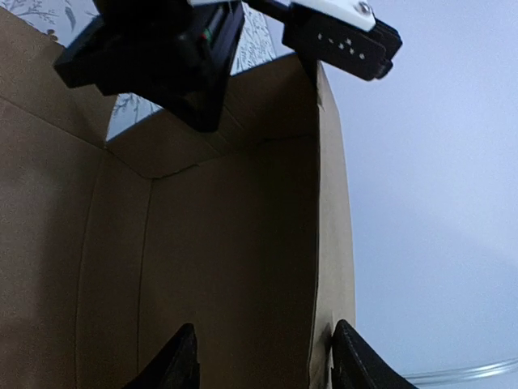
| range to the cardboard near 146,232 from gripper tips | 16 centimeters |
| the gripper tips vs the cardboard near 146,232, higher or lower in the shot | lower |
